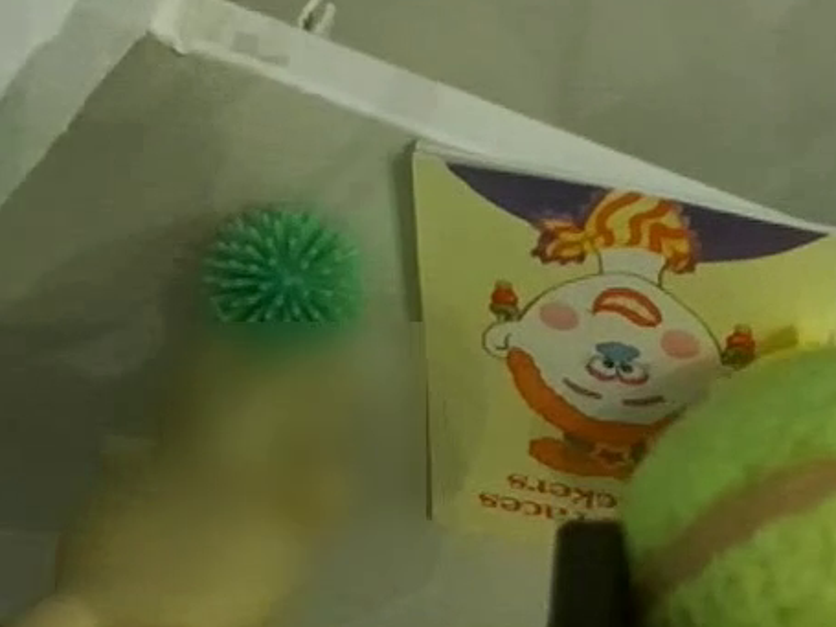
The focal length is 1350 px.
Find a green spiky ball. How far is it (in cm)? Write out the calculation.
Position in the image: (283, 262)
Endpoints: (201, 275), (359, 275)
Size in the image = 359 − 201 = 158 px
Real size ≈ 3.7 cm
Depth = focal length × real size / size in the image = 1350 × 3.7 / 158 = 31.6 cm
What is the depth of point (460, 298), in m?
0.34
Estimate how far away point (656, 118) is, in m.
0.62
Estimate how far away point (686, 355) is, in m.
0.34
